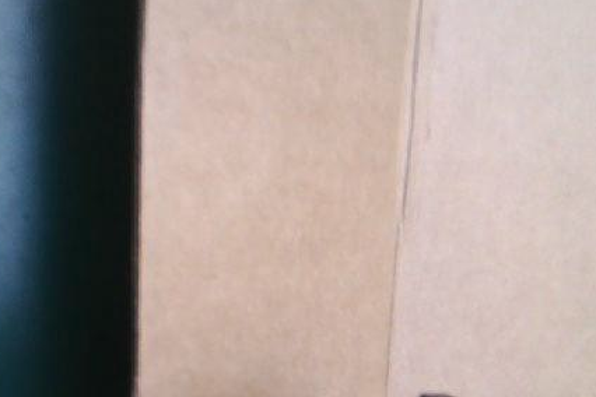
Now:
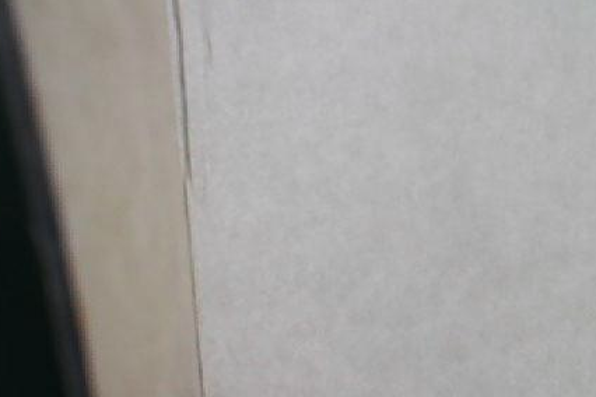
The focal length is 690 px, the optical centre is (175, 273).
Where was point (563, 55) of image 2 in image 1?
out of view
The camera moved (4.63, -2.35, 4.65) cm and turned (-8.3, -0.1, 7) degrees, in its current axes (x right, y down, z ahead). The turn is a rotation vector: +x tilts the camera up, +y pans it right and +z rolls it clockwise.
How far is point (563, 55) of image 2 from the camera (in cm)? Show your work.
In image 1: out of view, so can't triangulate
Estimated depth ≈ 18.2 cm
